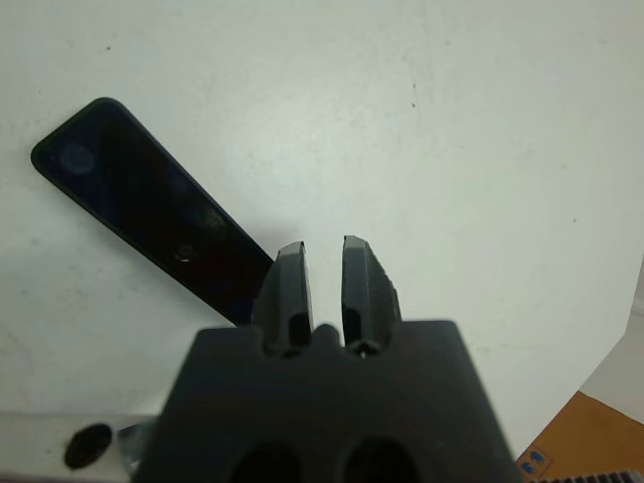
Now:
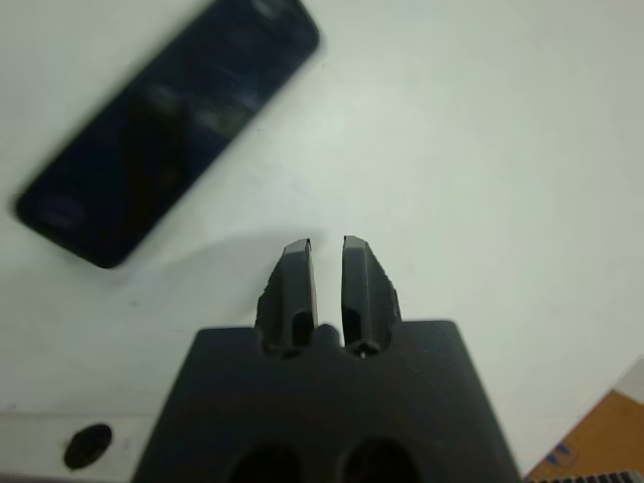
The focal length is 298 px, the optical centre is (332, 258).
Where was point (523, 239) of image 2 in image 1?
[429, 294]
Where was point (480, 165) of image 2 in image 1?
[364, 235]
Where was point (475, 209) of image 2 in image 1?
hidden
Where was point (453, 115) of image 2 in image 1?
[322, 193]
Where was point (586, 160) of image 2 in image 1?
[489, 212]
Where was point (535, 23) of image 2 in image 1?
[409, 94]
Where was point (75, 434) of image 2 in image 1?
on the gripper
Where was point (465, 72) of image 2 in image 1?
[330, 152]
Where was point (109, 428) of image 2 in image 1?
moved
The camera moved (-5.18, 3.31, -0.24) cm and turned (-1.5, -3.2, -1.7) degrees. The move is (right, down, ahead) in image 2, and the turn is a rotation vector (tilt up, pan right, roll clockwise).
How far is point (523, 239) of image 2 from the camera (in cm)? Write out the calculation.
Match in image 1: (429, 294)
Lens distortion: small
Corrected for the turn = (429, 294) rotated by (1.5, 3.2, 1.7) degrees = (446, 290)
Shift in x = 446 - 523 = -77 px
Pixels from centre = 446 - 332 = 114 px
Depth = (focal length * move right - pixels from centre * move ahead) / shift = (298 * (-5.18) - 114 * (-0.24)) / (-77) = (-1543.64 - (-27.36)) / (-77) = -1516.28 / (-77) = 19.7 cm
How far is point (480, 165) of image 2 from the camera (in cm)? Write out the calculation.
Match in image 1: (364, 235)
Lens distortion: small
Corrected for the turn = (364, 235) rotated by (1.5, 3.2, 1.7) degrees = (382, 228)
Shift in x = 382 - 480 = -98 px
Pixels from centre = 382 - 332 = 50 px
Depth = (focal length * move right - pixels from centre * move ahead) / shift = (298 * (-5.18) - 50 * (-0.24)) / (-98) = (-1543.64 - (-12)) / (-98) = -1531.64 / (-98) = 15.6 cm
